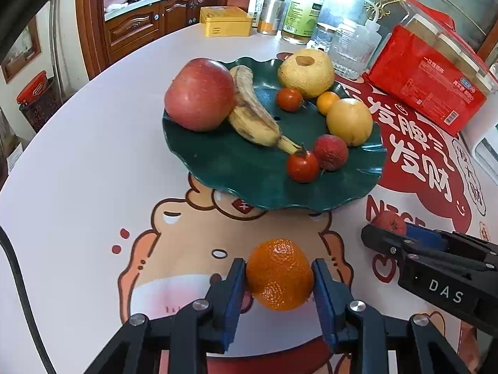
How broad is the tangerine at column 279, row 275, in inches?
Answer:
Around 1.3 in.
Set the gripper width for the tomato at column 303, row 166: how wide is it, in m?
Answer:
Around 0.028 m.
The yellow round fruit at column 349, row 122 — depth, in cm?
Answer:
Around 19.6 cm.
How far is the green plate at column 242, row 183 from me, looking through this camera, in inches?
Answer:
Around 6.3 in.
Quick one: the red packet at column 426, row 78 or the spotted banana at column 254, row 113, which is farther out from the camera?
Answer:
The red packet.
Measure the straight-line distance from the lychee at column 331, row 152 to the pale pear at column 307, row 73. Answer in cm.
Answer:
Around 10.9 cm.
